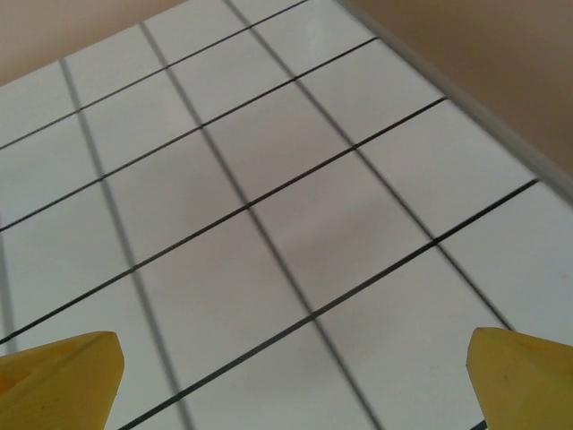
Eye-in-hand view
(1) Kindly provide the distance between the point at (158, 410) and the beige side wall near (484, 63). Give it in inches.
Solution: They're about 15 inches apart.
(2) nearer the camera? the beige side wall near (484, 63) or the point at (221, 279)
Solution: Should be the point at (221, 279).
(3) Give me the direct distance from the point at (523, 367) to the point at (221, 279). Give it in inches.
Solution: I'd say 8 inches.
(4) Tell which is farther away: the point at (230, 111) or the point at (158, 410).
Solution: The point at (230, 111), I'd say.
